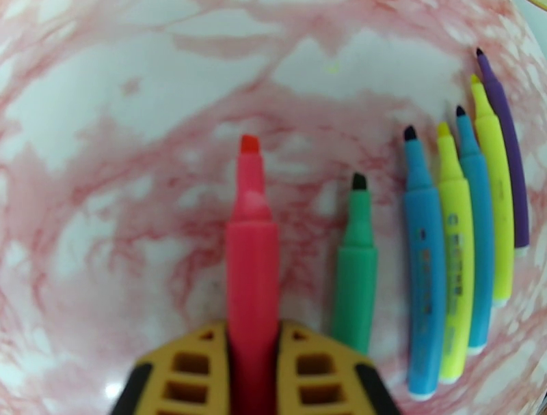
Measure the straight-line distance from point column 396, row 353 to point column 440, row 360. Use centimeters. Tell me briefly.
Point column 440, row 360 lies at a distance from point column 396, row 353 of about 2.3 cm.

Verify: point column 445, row 89 has smaller depth from the camera than point column 98, row 405.
Nope.

What is the distance between point column 356, row 237 and point column 98, row 405, measured point to point? Use centimeters. Tell me briefly.
From point column 356, row 237 to point column 98, row 405 it is 13.7 cm.

Point column 440, row 360 is how far from the camera? Use centimeters. Tell me briefly.
Relative to the camera, point column 440, row 360 sits at a depth of 8.8 cm.

18 cm: is point column 434, row 338 farther than that from the camera?
Nope.

Based on this photo, what's the distance between point column 445, row 89 and point column 434, row 338? Use centimeters. Tell me briefly.
The distance separating point column 445, row 89 and point column 434, row 338 is roughly 11.8 cm.

How far off is point column 396, row 353 from whoever took this picture? Use centimeters. Tell me briefly.
The z-distance from the camera to point column 396, row 353 is 9.9 cm.

Give me the range from the camera to point column 411, row 243. Use centimeters. Tell me briefly.
Looking through the camera, point column 411, row 243 is about 9.7 cm away.

